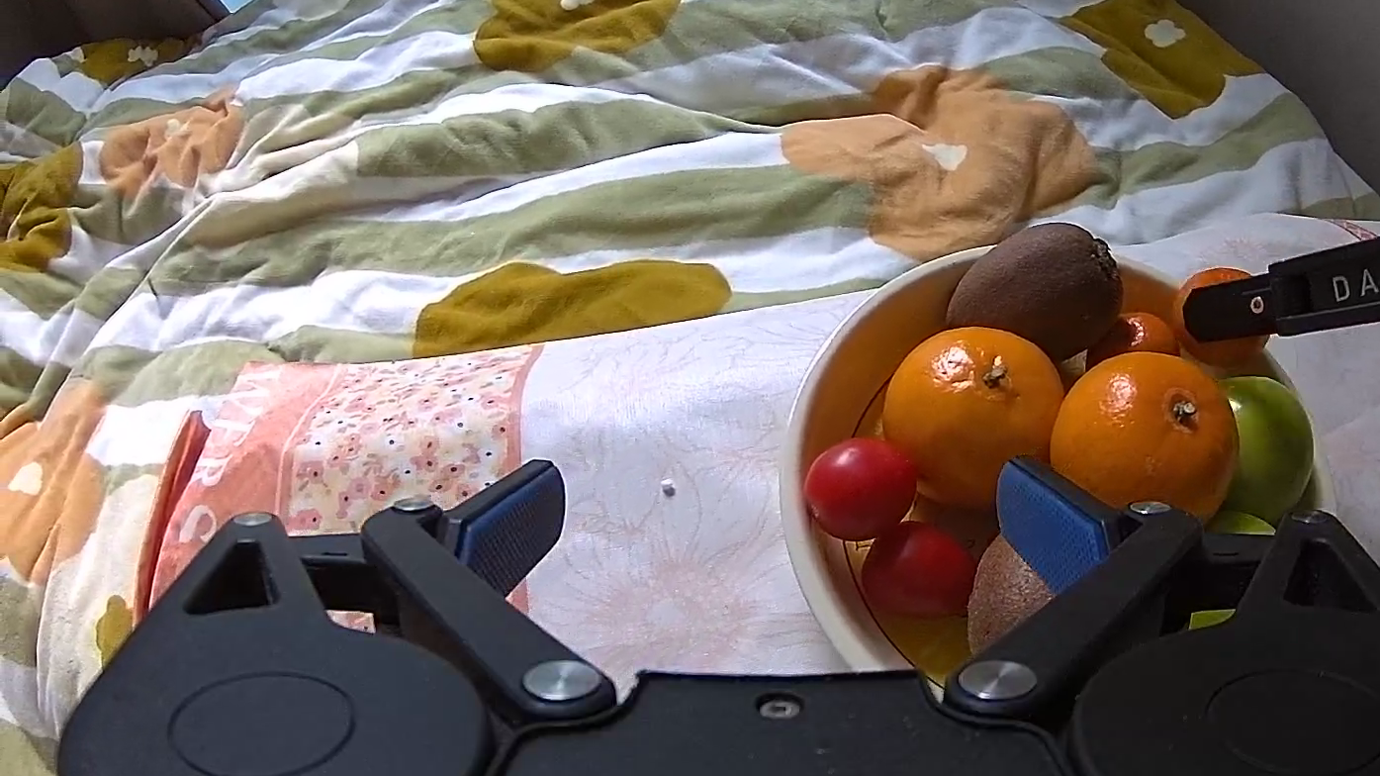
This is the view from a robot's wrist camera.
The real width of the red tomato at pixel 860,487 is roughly four centimetres.
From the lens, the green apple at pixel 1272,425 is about twenty centimetres away.
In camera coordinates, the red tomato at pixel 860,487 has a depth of twenty-two centimetres.
